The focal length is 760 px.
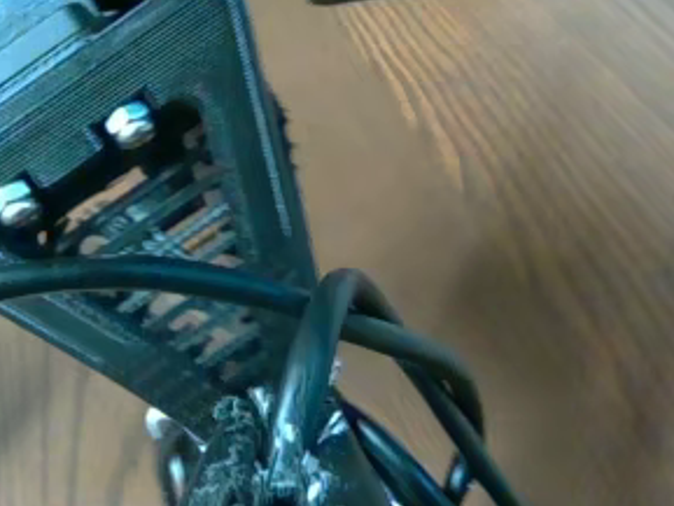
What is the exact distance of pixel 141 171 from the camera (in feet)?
0.396

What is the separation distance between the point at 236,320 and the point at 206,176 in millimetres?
24

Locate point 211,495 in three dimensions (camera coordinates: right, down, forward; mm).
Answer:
(-12, 22, 71)

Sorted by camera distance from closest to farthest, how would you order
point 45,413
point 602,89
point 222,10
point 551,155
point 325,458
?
point 325,458, point 222,10, point 45,413, point 551,155, point 602,89

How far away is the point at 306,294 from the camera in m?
0.117

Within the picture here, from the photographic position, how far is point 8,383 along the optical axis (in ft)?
1.323

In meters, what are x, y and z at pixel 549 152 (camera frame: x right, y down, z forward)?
(0.131, -0.063, 0.484)

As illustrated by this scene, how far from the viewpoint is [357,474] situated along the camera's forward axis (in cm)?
7.5

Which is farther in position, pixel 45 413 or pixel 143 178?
pixel 45 413

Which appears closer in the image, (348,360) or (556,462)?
(556,462)

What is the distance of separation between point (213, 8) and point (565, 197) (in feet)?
1.264

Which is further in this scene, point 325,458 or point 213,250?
point 213,250

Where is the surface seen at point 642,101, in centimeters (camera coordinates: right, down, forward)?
(19.8, -10.0, 50.7)

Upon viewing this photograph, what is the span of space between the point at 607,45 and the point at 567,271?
204 mm

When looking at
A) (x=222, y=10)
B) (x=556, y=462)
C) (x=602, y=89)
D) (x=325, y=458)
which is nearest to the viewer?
(x=325, y=458)

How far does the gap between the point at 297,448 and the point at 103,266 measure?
4.1 cm

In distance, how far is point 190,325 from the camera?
0.121 metres

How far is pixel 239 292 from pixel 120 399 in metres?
0.308

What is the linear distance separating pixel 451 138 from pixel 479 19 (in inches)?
5.16

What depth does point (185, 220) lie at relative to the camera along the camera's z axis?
12.2 centimetres

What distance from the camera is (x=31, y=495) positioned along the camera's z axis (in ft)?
1.195

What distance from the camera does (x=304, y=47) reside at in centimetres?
56.5

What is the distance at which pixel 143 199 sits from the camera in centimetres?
12.1
